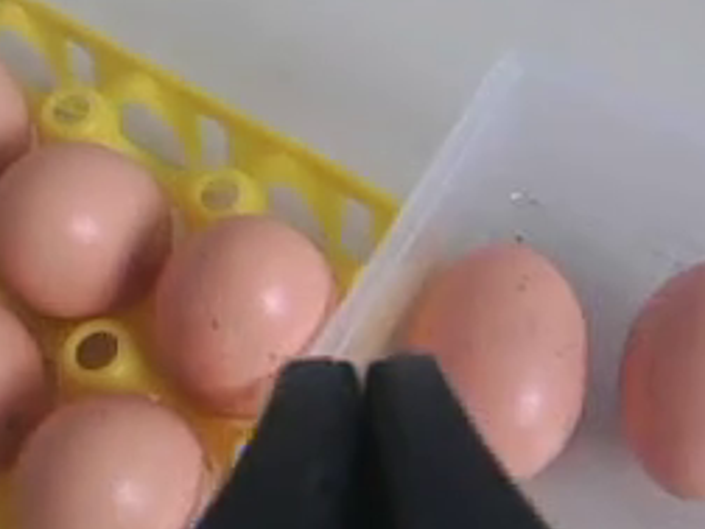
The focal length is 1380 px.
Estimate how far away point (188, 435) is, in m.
0.293
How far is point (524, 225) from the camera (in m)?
0.376
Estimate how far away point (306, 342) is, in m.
0.303
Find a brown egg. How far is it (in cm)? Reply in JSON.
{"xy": [499, 314], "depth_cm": 31.7}
